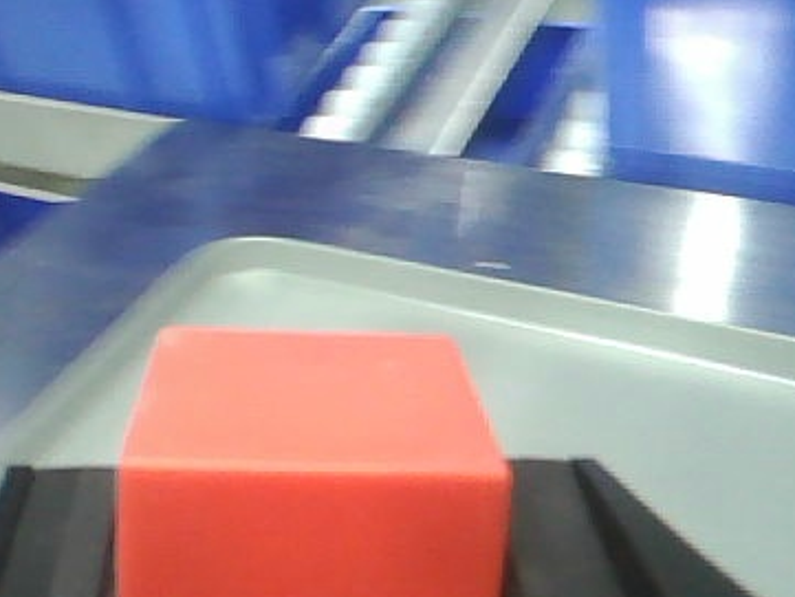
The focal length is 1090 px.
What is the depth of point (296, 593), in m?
0.10
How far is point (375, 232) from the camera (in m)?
0.56
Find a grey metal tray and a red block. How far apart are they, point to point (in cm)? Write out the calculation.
Grey metal tray: at (741, 435), depth: about 42.3 cm
Red block: at (311, 554), depth: about 9.6 cm
Gap across the image: about 17.6 cm
Depth gap = 42.3 - 9.6 = 32.7 cm
Distance = sqrt(gap across the image^2 + depth gap^2) = sqrt(17.6^2 + 32.7^2) = 37.1 cm
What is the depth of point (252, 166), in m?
0.65
